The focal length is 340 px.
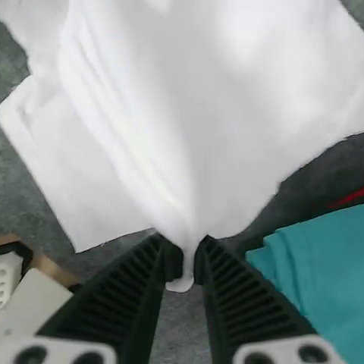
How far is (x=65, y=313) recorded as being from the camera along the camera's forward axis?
8.7 centimetres

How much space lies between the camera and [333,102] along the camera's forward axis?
0.200 meters

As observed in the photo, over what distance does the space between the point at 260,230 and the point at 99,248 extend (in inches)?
4.77

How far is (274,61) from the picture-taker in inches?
7.65

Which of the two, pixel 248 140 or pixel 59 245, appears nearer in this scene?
pixel 248 140

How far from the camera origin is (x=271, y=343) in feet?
0.251

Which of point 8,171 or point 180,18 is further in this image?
point 8,171

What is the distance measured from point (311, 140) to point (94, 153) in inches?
5.26

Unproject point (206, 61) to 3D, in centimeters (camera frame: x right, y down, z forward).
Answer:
(1.4, -6.7, 19.0)

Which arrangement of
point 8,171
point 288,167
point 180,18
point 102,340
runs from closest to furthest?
point 102,340
point 180,18
point 288,167
point 8,171

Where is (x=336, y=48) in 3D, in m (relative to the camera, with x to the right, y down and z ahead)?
(0.091, -0.079, 0.195)

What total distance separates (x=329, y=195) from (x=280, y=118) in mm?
85

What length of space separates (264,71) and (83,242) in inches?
6.74

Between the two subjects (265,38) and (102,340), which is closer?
(102,340)

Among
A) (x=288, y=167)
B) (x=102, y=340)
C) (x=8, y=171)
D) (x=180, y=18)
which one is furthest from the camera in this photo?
(x=8, y=171)

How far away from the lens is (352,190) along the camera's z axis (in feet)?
0.814

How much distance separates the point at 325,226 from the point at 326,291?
0.044 m

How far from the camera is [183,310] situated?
280mm

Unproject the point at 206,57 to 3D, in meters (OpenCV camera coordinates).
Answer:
(0.014, -0.069, 0.190)

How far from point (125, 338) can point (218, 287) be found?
3.1 centimetres

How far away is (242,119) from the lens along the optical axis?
0.198 metres

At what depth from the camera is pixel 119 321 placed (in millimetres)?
88

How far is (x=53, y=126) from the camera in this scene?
0.211 meters
